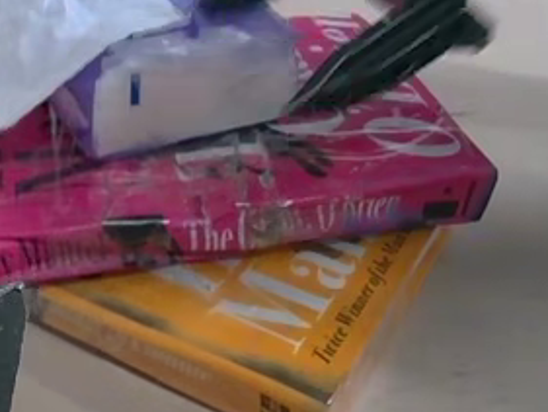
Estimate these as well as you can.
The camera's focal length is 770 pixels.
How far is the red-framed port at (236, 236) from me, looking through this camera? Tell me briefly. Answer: No red-framed port in view, so I can't say.
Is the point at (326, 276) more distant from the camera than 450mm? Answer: nope
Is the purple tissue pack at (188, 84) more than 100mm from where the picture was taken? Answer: yep
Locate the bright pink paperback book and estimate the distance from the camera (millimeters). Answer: (188, 180), 294mm
